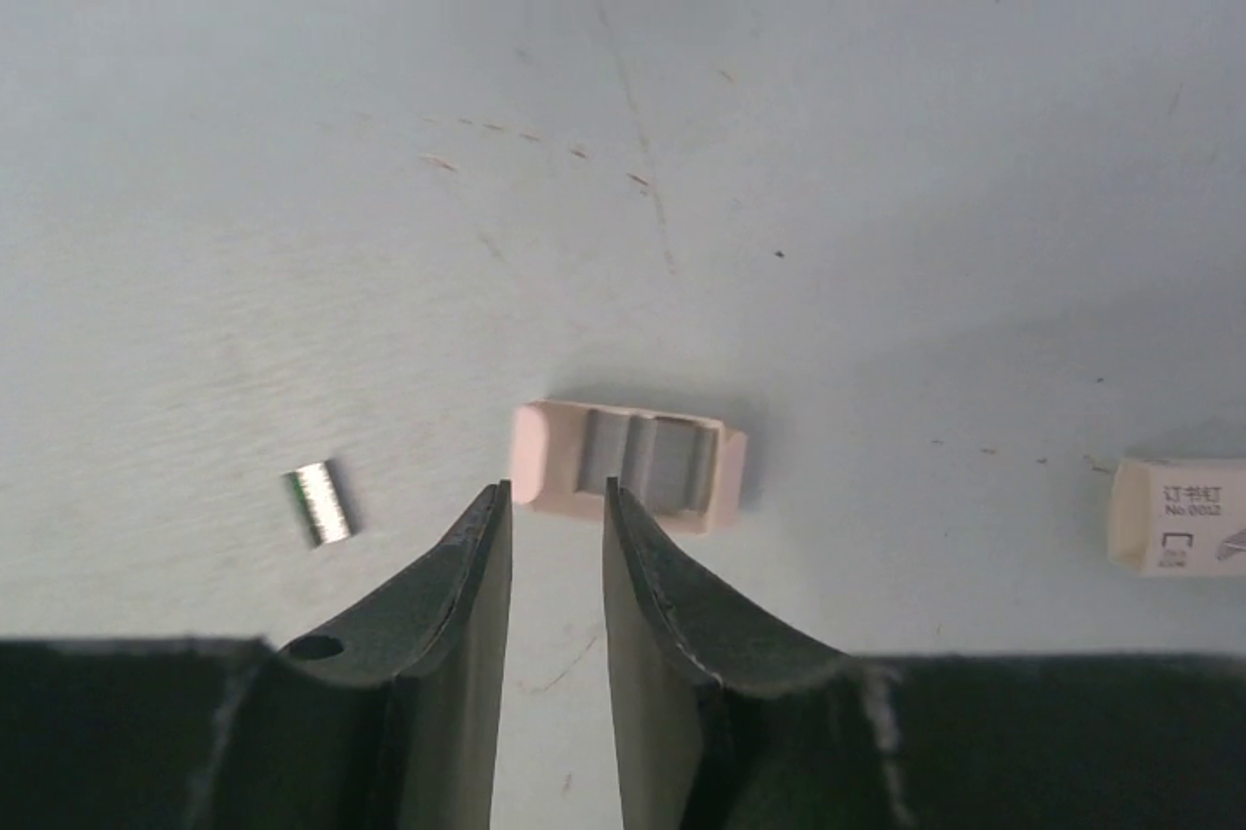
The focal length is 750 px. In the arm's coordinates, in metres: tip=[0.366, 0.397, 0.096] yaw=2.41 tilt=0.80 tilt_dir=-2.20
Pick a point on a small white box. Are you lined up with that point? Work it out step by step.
Small white box: at (1201, 510)
Spot straight below the gripper: (583, 446)
Gap right in the image ≈ 0.165 m
Gap up in the image ≈ -0.013 m
Image right, in the arm's axes = (cos(yaw), sin(yaw)) = (cos(2.41), sin(2.41)) = (-0.744, 0.668)
Image up, in the arm's axes = (-sin(yaw), cos(yaw)) = (-0.668, -0.744)
Move = gap right × image right + gap up × image up = 0.165 × (-0.744, 0.668) + (-0.013) × (-0.668, -0.744) = (-0.114, 0.120) m
Target = tip + move = (0.366, 0.397) + (-0.114, 0.120) = (0.252, 0.517) m
Length of the move = √((-0.114)² + 0.120²) = 0.166 m
Lined up (within 0.02 m)? 0.166 ≥ 0.02, so no
